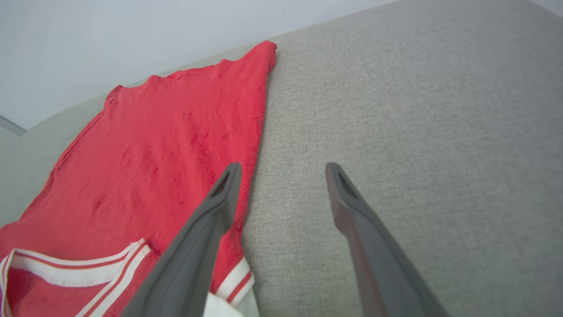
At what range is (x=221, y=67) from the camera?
0.33 metres

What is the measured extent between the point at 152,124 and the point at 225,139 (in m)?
0.14

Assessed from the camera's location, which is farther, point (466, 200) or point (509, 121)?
point (509, 121)

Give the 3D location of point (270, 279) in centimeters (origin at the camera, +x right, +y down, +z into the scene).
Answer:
(-0.7, 8.9, 15.4)

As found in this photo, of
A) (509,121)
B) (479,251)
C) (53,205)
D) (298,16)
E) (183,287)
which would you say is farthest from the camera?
(298,16)

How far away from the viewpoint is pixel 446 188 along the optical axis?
152 mm

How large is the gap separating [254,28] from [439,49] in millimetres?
423

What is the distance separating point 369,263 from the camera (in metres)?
0.06

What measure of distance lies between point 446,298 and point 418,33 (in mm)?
285

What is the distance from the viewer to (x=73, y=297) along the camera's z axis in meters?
0.18

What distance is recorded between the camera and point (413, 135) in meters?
0.18

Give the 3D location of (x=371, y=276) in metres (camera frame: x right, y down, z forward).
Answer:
(0.026, 0.035, 0.061)

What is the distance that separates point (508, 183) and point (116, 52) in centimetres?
78.9

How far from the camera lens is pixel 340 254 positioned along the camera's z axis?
5.85 inches

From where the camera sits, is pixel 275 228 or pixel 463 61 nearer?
pixel 275 228

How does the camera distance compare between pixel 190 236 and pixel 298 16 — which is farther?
pixel 298 16

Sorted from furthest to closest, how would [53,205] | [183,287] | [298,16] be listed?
[298,16] > [53,205] > [183,287]

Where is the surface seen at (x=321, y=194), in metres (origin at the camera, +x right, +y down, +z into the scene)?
(0.034, 0.031, 0.174)

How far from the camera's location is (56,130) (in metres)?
0.41

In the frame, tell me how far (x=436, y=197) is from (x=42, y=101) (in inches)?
42.78

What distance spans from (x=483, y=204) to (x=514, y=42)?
20.1cm

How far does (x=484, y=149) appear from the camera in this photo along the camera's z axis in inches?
6.23

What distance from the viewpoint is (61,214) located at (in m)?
0.25
